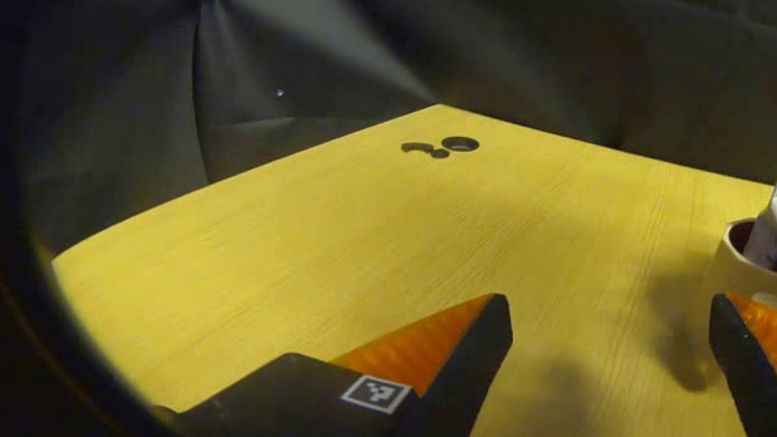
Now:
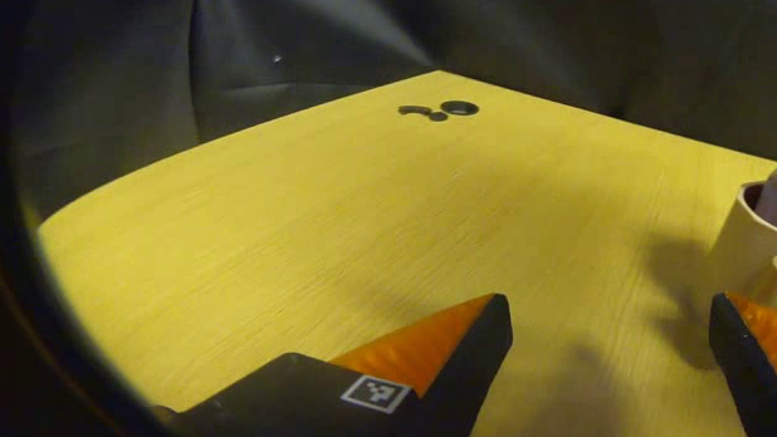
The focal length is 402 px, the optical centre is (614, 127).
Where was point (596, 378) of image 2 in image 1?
[596, 401]
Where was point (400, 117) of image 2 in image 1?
[403, 154]
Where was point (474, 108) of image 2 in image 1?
[475, 144]
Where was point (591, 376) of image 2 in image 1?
[590, 393]
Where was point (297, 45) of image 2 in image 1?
[299, 80]
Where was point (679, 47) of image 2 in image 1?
[671, 78]
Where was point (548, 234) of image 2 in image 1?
[549, 268]
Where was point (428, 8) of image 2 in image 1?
[426, 43]
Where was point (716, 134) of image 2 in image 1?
[710, 163]
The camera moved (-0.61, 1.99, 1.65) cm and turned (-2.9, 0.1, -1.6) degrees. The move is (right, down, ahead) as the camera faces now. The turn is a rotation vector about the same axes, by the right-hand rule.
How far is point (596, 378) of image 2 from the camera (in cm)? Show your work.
Same point in image 1: (596, 401)
Lens distortion: too large to triangulate
Depth by eye ≈ 17.7 cm
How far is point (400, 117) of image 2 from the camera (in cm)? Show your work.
Same point in image 1: (403, 154)
Lens distortion: too large to triangulate
Depth by eye ≈ 42.0 cm
